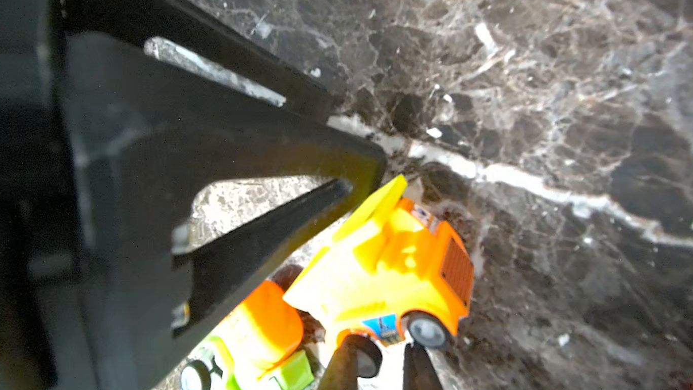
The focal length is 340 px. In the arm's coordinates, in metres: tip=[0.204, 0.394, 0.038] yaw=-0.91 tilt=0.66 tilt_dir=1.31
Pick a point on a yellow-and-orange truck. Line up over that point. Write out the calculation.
Yellow-and-orange truck: at (388, 266)
Spot straight below the gripper: (377, 358)
Offset right in the image ~ 0.006 m
Offset up in the image ~ 0.026 m
Image right, in the arm's axes = (cos(yaw), sin(yaw)) = (cos(-0.91), sin(-0.91)) = (0.614, -0.790)
Image up, in the arm's axes = (-sin(yaw), cos(yaw)) = (0.790, 0.614)
Move = offset right * image right + offset up * image up = 0.006 * (0.614, -0.790) + 0.026 * (0.790, 0.614) = (0.024, 0.011) m
Target = tip + move = (0.204, 0.394) + (0.024, 0.011) = (0.228, 0.405) m
Distance to move = sqrt(0.024**2 + 0.011**2) = 0.026 m
Lined up already (within 0.02 m)? 0.026 >= 0.02, so no
